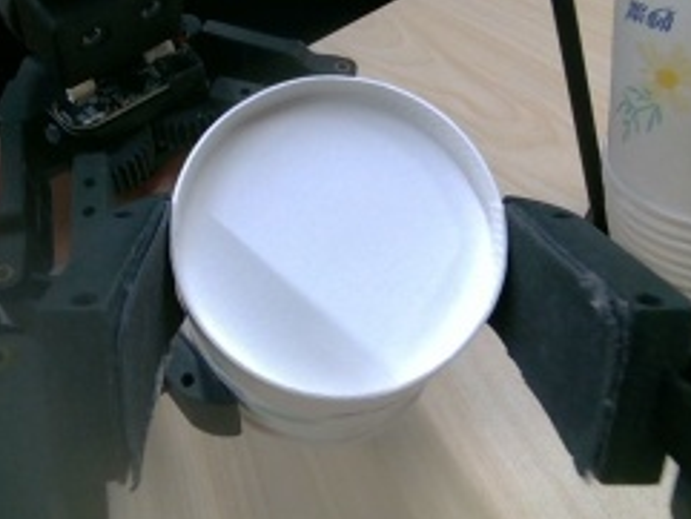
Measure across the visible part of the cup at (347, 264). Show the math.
Actual size: about 4.7 cm
Endpoints: (210, 127), (445, 362)
Apparent size = sqrt((445 - 210)^2 + (362 - 127)^2) = 332 px
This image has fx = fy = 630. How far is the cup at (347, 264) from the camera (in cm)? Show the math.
Distance = focal length * actual size / apparent size = 630 * 4.7 / 332 = 8.9 cm
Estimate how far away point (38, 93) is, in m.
0.187
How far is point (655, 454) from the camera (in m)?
0.074
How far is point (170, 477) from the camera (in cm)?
24.9
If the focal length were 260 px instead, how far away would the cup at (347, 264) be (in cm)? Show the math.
Distance = focal length * actual size / apparent size = 260 * 4.7 / 332 = 3.7 cm
